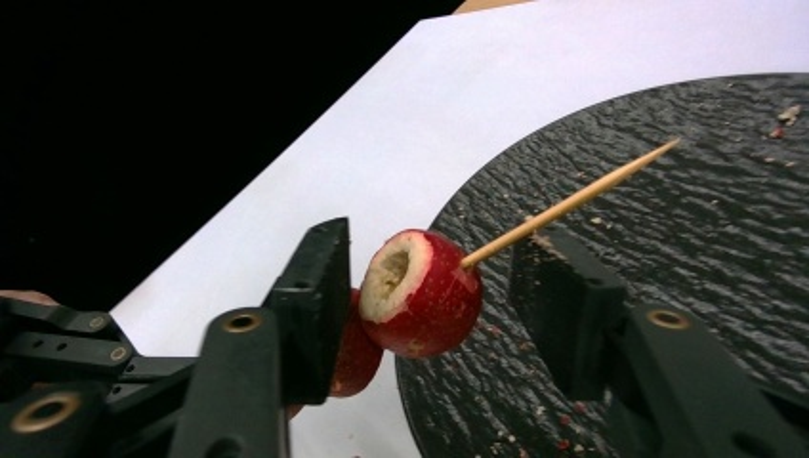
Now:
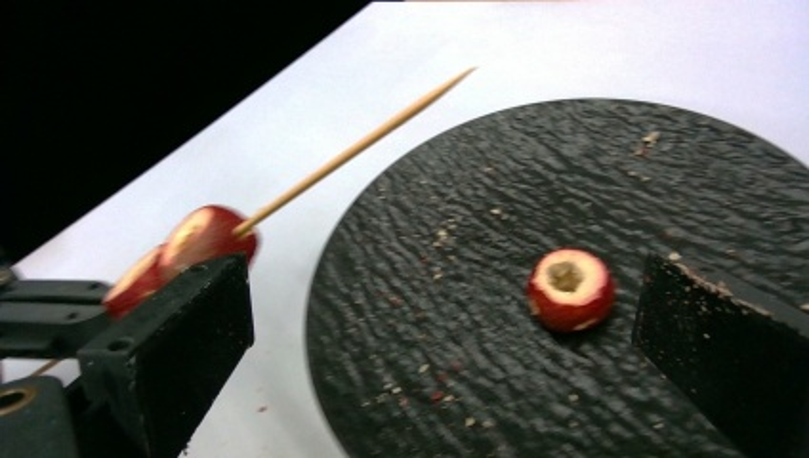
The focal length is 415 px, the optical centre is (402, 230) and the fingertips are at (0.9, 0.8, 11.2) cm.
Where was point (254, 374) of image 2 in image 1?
[346, 422]
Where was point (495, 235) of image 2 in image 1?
[600, 248]
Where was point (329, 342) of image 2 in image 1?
[425, 383]
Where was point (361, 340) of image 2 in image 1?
[461, 379]
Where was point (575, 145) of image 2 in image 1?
[683, 136]
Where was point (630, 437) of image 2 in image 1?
out of view
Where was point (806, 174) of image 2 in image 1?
out of view
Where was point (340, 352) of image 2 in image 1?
[440, 393]
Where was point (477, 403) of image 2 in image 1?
[613, 452]
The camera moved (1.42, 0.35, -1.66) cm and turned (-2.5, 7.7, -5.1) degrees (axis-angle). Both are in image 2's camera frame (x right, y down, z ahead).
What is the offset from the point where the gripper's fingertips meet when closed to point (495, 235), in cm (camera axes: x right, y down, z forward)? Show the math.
Same point in image 1: (600, 248)
Lens distortion: small
With the camera's turn undone = (600, 248) rotated by (2.5, -7.7, 5.1) degrees = (534, 244)
Parallax in x = 534 - 495 = 39 px
Pixels from centre = 534 - 402 = 132 px
Depth = (focal length * move right - pixels from centre * move ahead) / parallax = (415 * 1.42 - 132 * (-1.66)) / 39 = (589.3 - (-219.12)) / 39 = 808.42 / 39 = 20.7 cm
Right of the camera = (x - centre x) * depth / focal length = (495 - 402) * 20.7 / 415 = 4.6 cm
Down from the camera = (y - centre y) * depth / focal length = (235 - 230) * 20.7 / 415 = 0.2 cm
Offset = (right, down, depth) - fingertips = (4.6, 0.2, 20.7) - (0.9, 0.8, 11.2) = (3.7, -0.6, 9.5) cm
Would the fingertips close on that exact spot? no
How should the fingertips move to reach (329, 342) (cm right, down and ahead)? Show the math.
Same point in image 1: (425, 383)
Lens distortion: small
With the camera's turn undone = (425, 383) rotated by (2.5, -7.7, 5.1) degrees = (357, 362)
Parallax in x = 357 - 329 = 28 px
Pixels from centre = 357 - 402 = -45 px
Depth = (focal length * move right - pixels from centre * move ahead) / parallax = (415 * 1.42 - (-45) * (-1.66)) / 28 = (589.3 - 74.7) / 28 = 514.6 / 28 = 18.4 cm
Right of the camera = (x - centre x) * depth / focal length = (329 - 402) * 18.4 / 415 = -3.2 cm
Down from the camera = (y - centre y) * depth / focal length = (342 - 230) * 18.4 / 415 = 5.0 cm
Offset = (right, down, depth) - fingertips = (-3.2, 5.0, 18.4) - (0.9, 0.8, 11.2) = (-4.1, 4.2, 7.2) cm
Would the fingertips close on that exact spot? no
